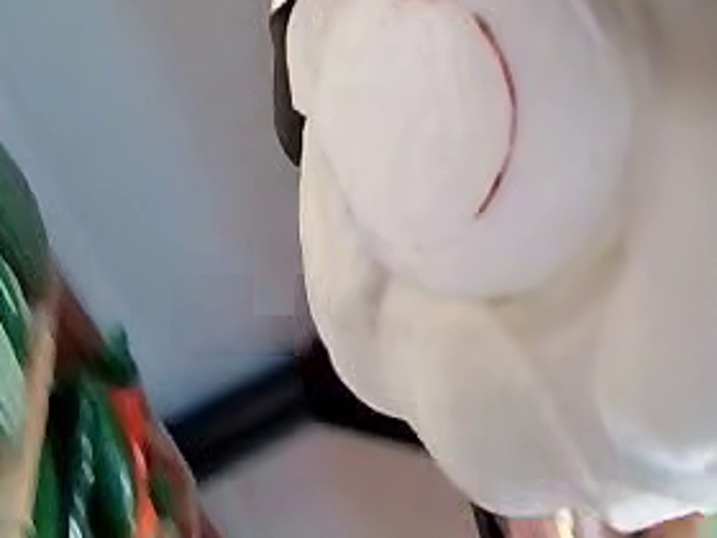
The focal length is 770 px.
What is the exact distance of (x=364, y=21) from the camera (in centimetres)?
8.4

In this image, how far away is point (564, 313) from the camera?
0.08 m

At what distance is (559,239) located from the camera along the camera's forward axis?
0.249 ft

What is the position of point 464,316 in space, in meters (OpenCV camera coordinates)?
(0.012, 0.005, 0.085)

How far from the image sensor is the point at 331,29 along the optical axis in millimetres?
90

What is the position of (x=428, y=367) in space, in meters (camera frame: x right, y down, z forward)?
(0.008, 0.011, 0.088)

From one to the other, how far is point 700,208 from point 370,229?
0.119ft

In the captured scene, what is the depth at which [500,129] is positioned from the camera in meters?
0.07

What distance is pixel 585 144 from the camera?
0.07 meters

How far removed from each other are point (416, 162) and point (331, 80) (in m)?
0.01

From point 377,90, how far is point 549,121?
0.81 inches

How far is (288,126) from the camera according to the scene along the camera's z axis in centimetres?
12.7

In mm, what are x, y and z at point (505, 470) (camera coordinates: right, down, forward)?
(16, 22, 85)

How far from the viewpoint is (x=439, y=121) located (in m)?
0.08

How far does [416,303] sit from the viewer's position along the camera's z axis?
0.291 feet
